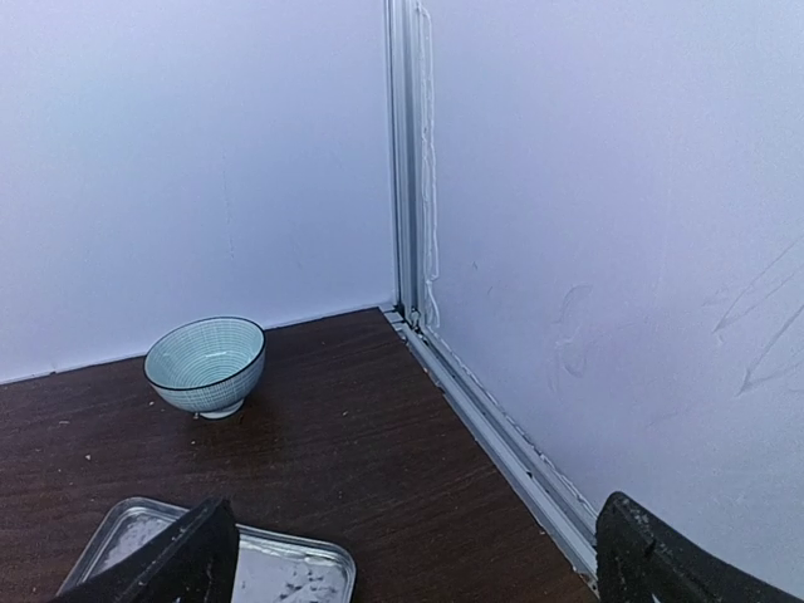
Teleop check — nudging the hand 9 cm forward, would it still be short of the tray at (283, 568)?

No

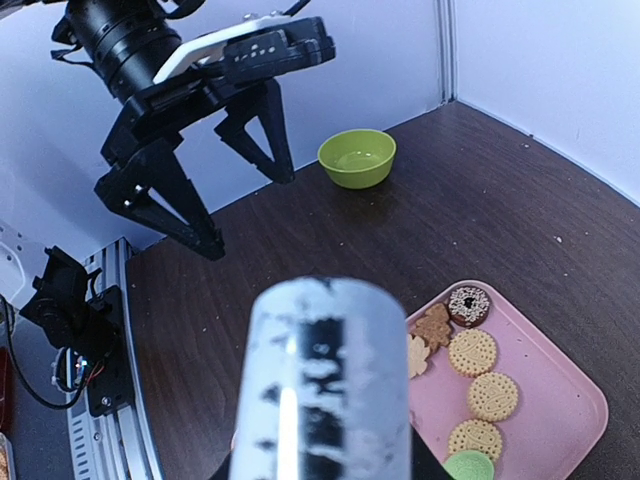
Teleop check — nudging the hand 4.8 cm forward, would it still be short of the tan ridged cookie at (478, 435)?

Yes

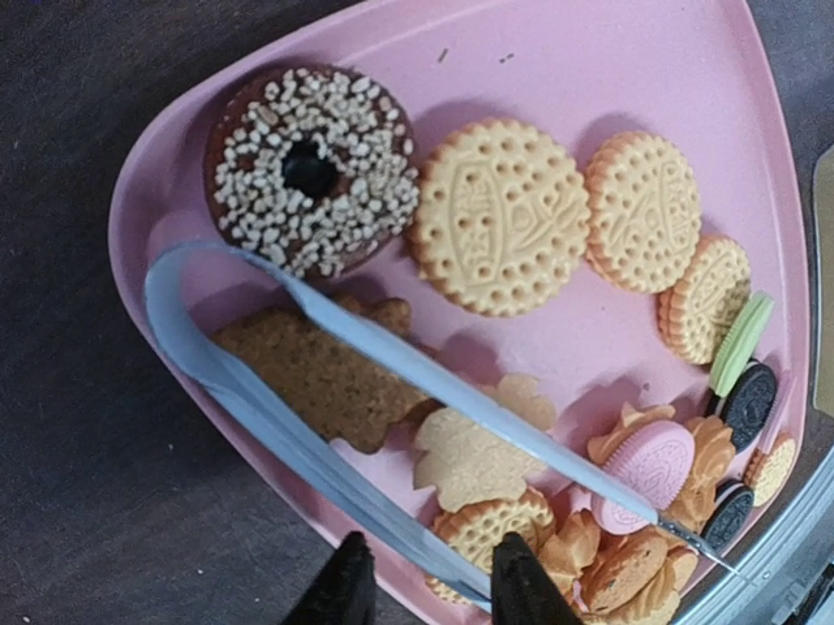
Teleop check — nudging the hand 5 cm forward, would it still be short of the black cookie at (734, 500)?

Yes

